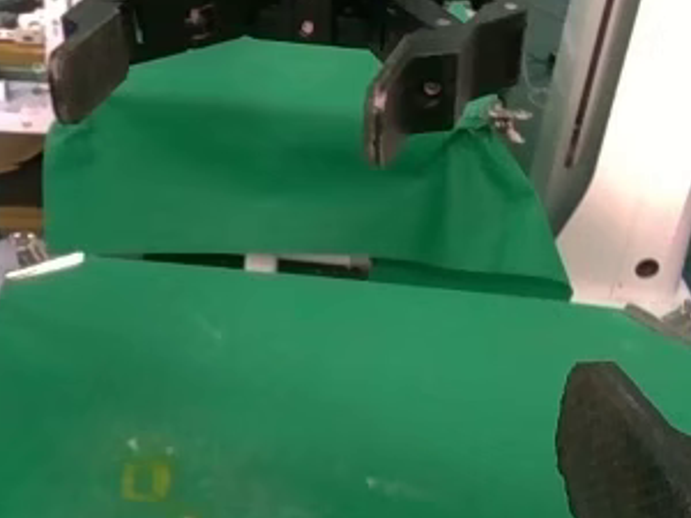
- What's the z-distance of the spot at pixel <176, 21> from the camera? Answer in metres. Roughly is fine.
- Around 0.34 metres
- What distance separates the spot at pixel <157, 371> from the camera? Answer in metres. Roughly is fine.
- Around 0.76 metres
- Calculate the distance from the spot at pixel <436, 162> to the spot at pixel <120, 49>. Answer in metres. Roughly is fine.
- Around 1.10 metres
- Is the spot at pixel <120, 49> more in the foreground than the spot at pixel <436, 162>? True or false?
- True
- From where the camera stands, is the spot at pixel <116, 242> or the spot at pixel <482, 302> closer?
- The spot at pixel <482, 302>
